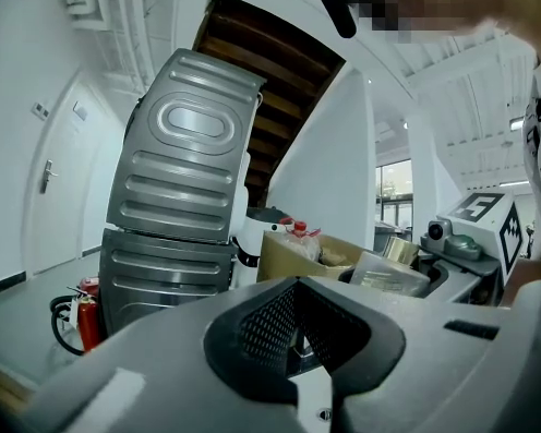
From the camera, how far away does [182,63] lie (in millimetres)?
534

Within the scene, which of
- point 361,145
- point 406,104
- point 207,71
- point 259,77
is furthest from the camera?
point 406,104

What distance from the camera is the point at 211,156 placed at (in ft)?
2.066

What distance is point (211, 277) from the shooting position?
0.642 metres

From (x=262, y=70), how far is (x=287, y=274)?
61.43 inches

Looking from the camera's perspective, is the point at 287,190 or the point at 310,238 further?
the point at 287,190

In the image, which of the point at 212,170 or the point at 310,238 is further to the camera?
the point at 310,238

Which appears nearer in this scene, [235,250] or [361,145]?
[235,250]

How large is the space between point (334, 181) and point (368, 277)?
126.7cm

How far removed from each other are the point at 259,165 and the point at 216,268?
166.8 cm

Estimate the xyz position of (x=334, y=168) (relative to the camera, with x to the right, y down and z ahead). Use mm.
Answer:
(532, -405, 1272)

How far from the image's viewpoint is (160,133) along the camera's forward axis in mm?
545

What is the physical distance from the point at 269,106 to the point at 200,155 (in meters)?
1.178

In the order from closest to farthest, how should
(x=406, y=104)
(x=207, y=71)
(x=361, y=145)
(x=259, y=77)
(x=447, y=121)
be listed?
(x=207, y=71) < (x=259, y=77) < (x=361, y=145) < (x=406, y=104) < (x=447, y=121)

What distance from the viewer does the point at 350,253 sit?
98.6 centimetres

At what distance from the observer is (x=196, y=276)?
2.035 ft

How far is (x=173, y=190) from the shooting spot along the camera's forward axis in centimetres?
58.2

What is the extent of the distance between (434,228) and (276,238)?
2.438ft

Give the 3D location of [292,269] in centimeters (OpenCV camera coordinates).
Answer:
(8.7, 22.0, 66.0)

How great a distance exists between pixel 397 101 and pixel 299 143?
1.243m

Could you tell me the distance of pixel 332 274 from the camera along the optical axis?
518 mm

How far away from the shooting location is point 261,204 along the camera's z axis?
105.69 inches

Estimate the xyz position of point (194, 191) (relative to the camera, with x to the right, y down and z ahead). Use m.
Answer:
(-0.290, -0.091, 0.613)
